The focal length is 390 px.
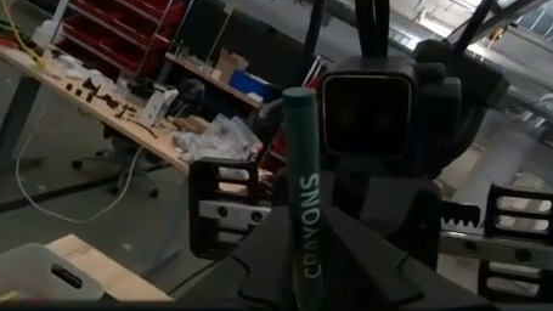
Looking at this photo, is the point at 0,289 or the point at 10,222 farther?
the point at 10,222

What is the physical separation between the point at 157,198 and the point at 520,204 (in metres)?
3.158

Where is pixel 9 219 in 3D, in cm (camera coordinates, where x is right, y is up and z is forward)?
(-139.4, -33.3, 202.3)

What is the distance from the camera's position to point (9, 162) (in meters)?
2.404

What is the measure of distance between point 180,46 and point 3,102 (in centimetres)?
200.2

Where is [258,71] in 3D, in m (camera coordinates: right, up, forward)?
(-0.208, 0.959, 4.491)

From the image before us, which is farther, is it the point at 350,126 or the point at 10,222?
the point at 10,222

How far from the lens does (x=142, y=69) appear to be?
14.183ft

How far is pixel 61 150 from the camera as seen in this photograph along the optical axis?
10.006 ft

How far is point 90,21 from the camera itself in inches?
170.50

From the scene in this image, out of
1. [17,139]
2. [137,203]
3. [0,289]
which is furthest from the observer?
[137,203]

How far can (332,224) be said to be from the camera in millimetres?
92

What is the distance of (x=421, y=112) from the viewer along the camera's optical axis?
196mm

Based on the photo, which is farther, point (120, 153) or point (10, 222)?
point (120, 153)

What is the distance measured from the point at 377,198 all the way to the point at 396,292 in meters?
0.111

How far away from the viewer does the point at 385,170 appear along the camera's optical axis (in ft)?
0.666

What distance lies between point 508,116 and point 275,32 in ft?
9.168

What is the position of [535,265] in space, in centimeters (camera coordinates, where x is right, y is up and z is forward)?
(11.3, -4.8, 17.0)

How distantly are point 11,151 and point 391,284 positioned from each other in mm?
2842

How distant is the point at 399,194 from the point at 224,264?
0.115 metres

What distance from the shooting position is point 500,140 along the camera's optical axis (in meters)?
4.399

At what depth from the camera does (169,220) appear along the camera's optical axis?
111.54 inches

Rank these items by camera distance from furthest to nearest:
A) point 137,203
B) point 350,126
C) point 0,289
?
point 137,203
point 0,289
point 350,126
